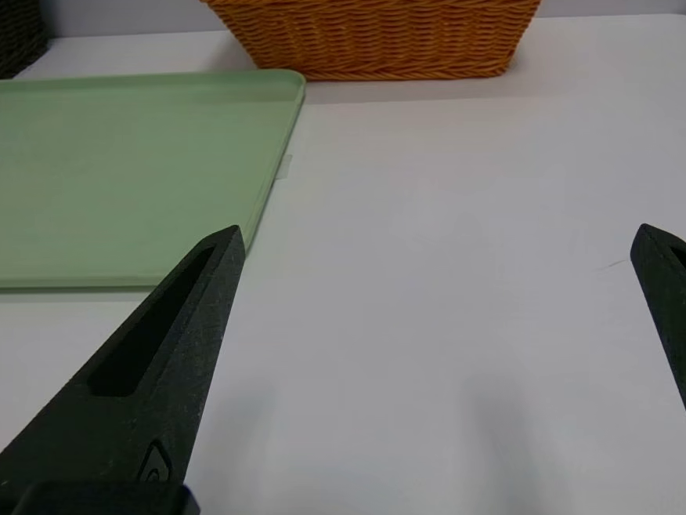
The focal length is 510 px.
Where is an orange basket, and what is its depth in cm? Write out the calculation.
Location: (330, 27)
Edge pixels: (229, 29), (525, 29)
Size in pixels = 525 - 229 = 296 px
True size ≈ 24.2 cm
Distance = focal length * true size / size in pixels = 510 * 24.2 / 296 = 41.7 cm
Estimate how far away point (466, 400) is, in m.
0.211
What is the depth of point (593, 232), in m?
0.286
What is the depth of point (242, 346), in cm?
23.8
